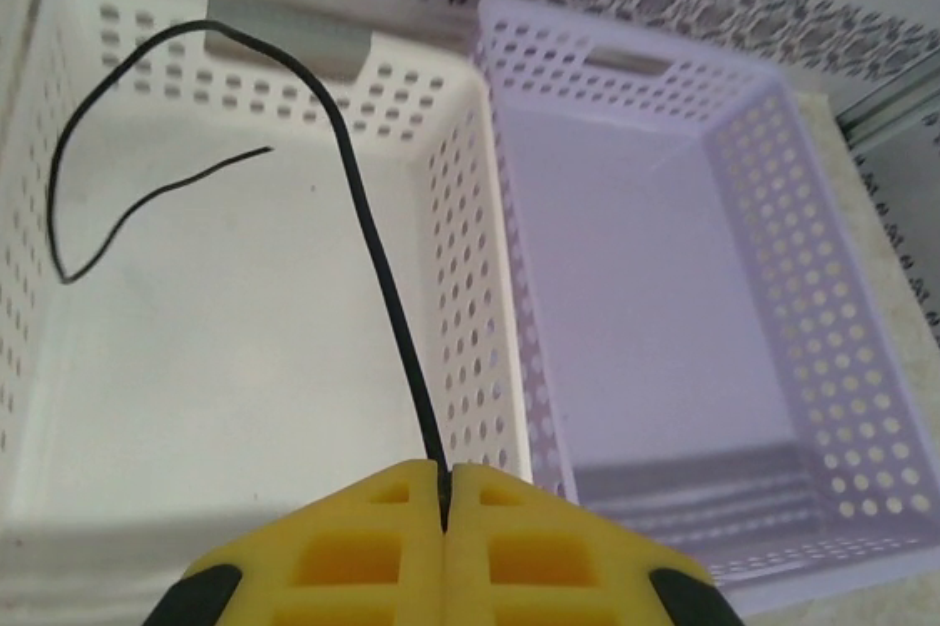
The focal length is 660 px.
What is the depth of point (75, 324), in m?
0.300
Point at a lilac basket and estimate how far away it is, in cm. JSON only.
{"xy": [818, 302], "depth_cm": 43.6}
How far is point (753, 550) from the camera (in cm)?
38.0
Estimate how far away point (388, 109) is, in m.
0.374
